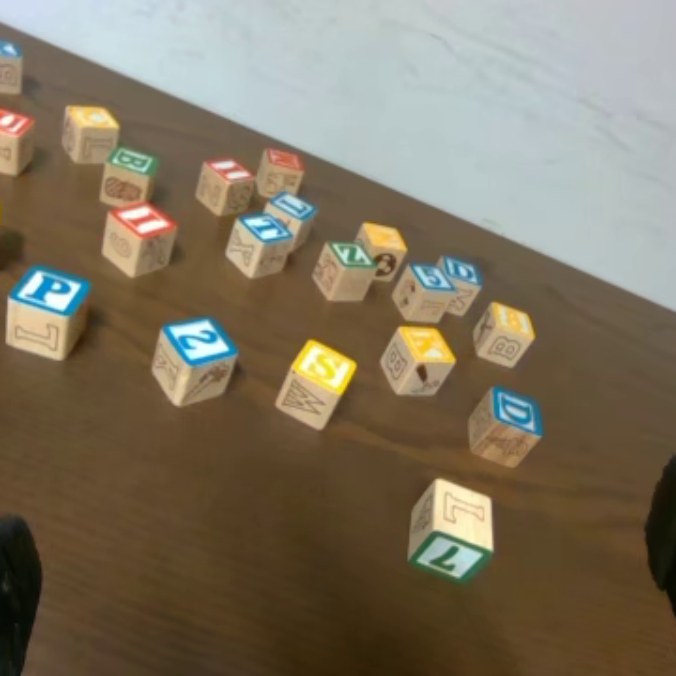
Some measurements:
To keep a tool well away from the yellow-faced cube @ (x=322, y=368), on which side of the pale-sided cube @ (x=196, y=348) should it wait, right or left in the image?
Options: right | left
left
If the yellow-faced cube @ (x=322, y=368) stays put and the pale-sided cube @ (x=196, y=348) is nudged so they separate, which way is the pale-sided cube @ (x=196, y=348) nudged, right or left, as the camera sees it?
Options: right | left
left
